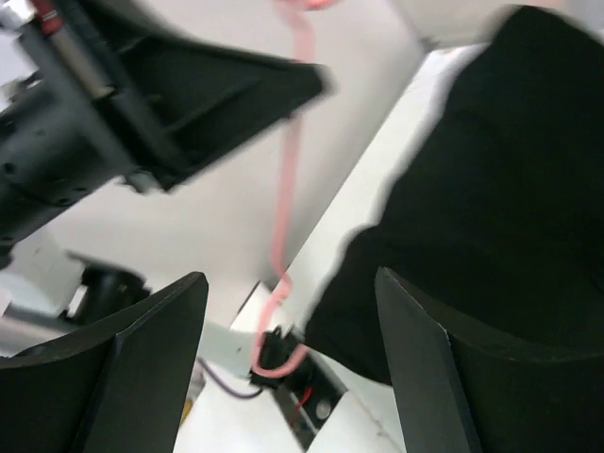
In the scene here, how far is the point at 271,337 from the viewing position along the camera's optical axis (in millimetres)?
590

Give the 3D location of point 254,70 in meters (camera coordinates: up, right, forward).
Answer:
(0.069, -0.022, 0.162)

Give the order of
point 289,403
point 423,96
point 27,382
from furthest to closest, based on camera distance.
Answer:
point 423,96 → point 289,403 → point 27,382

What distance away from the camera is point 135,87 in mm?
155

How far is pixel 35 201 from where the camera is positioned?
0.185 m

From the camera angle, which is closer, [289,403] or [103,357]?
[103,357]

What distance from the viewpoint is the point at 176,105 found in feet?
0.533

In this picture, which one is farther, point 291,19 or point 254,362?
point 291,19

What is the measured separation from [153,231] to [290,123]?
1.233ft

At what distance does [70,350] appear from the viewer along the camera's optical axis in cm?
7.3

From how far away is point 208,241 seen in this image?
838mm

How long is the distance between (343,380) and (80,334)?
1.908 feet

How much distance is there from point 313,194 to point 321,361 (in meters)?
0.416

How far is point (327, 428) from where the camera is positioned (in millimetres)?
587

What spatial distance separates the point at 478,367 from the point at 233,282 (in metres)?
0.875

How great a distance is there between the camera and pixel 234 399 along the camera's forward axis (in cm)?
78.2

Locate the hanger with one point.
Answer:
[289,170]

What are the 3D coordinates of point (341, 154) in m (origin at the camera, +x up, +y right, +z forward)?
(0.184, 0.092, 0.919)

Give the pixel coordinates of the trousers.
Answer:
(500, 189)
